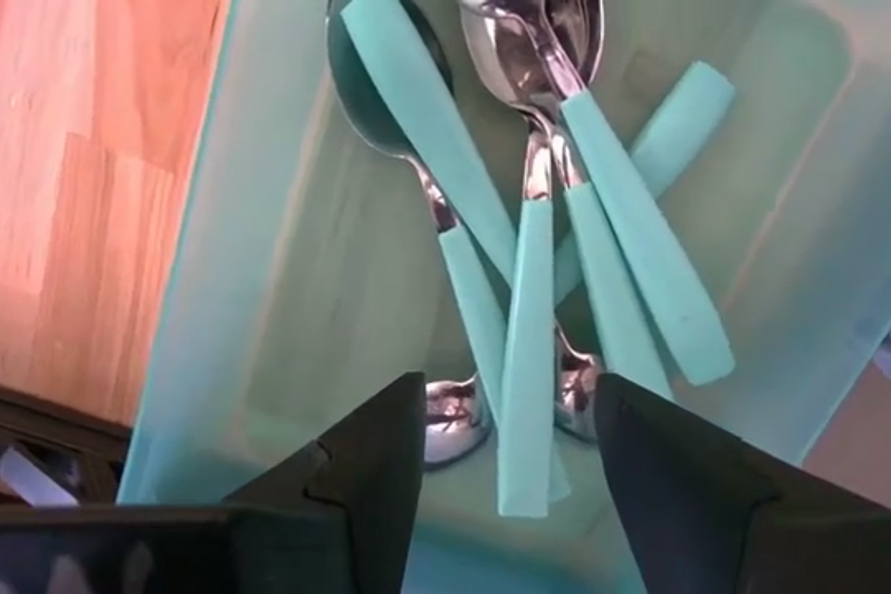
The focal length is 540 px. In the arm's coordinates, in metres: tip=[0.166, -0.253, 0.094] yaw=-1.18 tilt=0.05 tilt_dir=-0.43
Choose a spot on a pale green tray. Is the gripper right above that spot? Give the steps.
Pale green tray: at (245, 263)
Going straight down, the gripper lands at: (483, 281)
Gap right in the picture ~ -0.091 m
Gap up in the picture ~ 0.003 m
Picture right, in the arm's axes = (cos(yaw), sin(yaw)) = (cos(-1.18), sin(-1.18)) = (0.381, -0.925)
Picture up, in the arm's axes = (-sin(yaw), cos(yaw)) = (0.925, 0.381)
Move = gap right * picture right + gap up * picture up = -0.091 * (0.381, -0.925) + 0.003 * (0.925, 0.381) = (-0.032, 0.085) m
Goal = tip + move = (0.166, -0.253) + (-0.032, 0.085) = (0.134, -0.168) m
Length of the move = sqrt((-0.032)**2 + 0.085**2) = 0.091 m
Lined up (within 0.02 m)? 0.091 >= 0.02, so no
